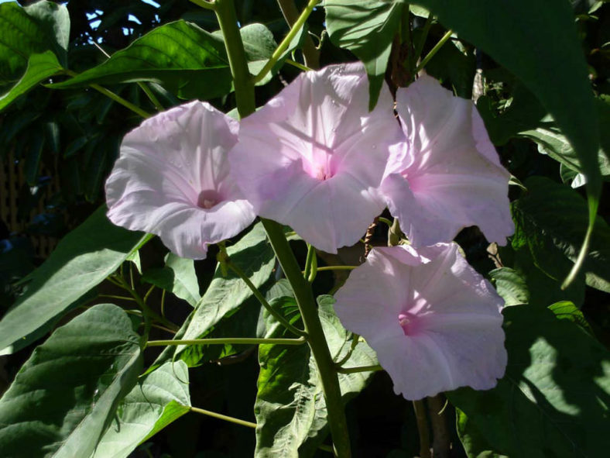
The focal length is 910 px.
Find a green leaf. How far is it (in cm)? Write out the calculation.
Pixel: (167, 63)
Edges: (51, 85), (227, 60)
Apparent size = √((227 − 51)² + (85 − 60)²) = 178 px
Actual size ≈ 9.6 cm
Distance = focal length × actual size ÷ apparent size = 910 × 9.6 ÷ 178 = 49.1 cm
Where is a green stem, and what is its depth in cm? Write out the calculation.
Pixel: (284, 248)
Edges: (222, 0), (346, 456)
Apparent size = √((346 − 222)² + (456 − 0)²) = 473 px
Actual size ≈ 27.3 cm
Distance = focal length × actual size ÷ apparent size = 910 × 27.3 ÷ 473 = 52.5 cm
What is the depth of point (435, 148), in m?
0.447
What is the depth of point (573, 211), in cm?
63.9
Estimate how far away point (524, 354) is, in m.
0.547
